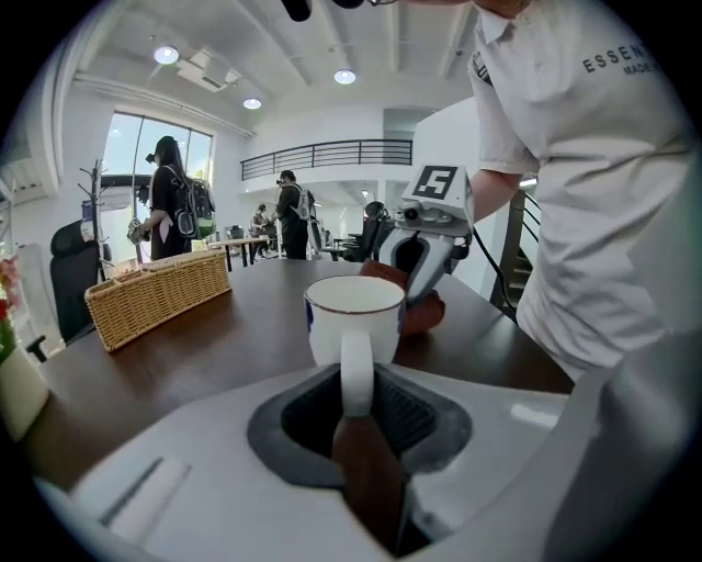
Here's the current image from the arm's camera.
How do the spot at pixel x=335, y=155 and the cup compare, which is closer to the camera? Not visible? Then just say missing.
the cup
